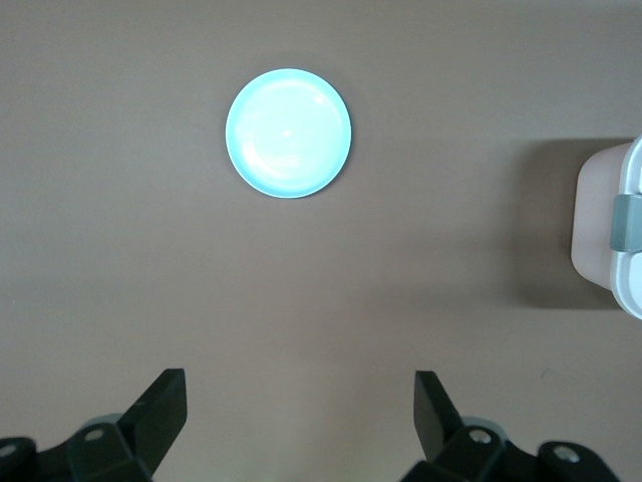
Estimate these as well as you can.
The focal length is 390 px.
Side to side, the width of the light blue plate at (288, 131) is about 185 millimeters.
